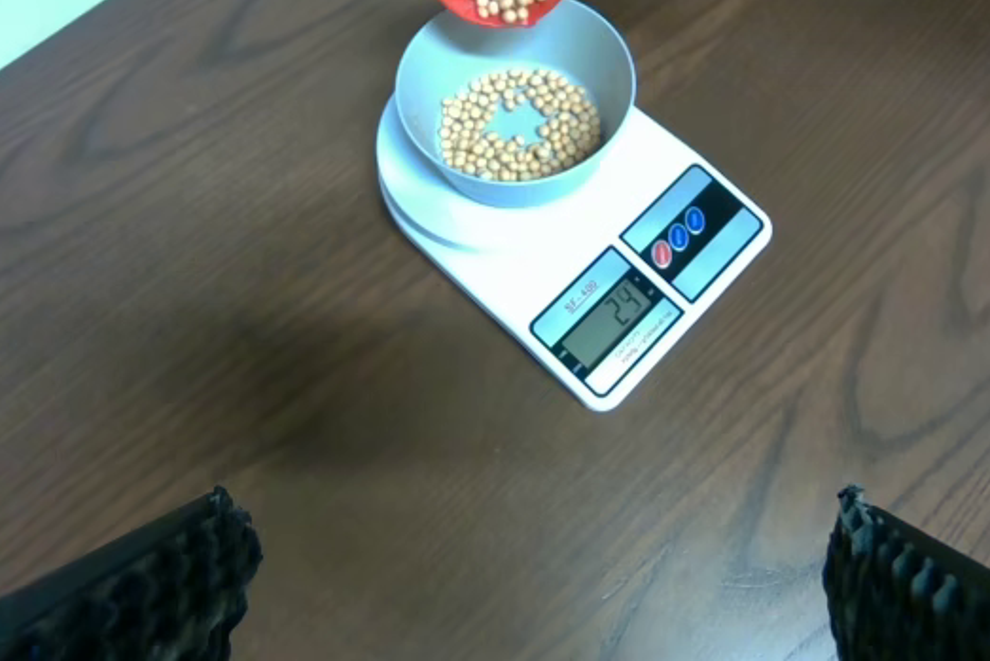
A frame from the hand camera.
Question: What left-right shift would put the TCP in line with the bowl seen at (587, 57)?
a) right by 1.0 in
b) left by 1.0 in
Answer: a)

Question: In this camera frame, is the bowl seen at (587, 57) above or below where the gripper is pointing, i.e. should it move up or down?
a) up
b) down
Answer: a)

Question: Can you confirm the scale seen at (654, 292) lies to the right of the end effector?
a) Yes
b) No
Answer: a)

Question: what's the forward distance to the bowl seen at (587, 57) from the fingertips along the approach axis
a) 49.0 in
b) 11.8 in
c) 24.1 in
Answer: b)

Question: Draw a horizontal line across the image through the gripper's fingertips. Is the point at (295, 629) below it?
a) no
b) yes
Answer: b)

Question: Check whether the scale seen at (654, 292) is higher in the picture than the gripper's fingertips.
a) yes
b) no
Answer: a)

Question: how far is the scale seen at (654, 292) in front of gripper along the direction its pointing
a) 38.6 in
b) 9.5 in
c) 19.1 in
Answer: b)

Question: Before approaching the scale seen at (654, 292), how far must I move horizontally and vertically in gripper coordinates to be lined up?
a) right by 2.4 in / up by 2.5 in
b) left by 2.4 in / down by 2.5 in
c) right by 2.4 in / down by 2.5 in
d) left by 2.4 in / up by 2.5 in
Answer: c)

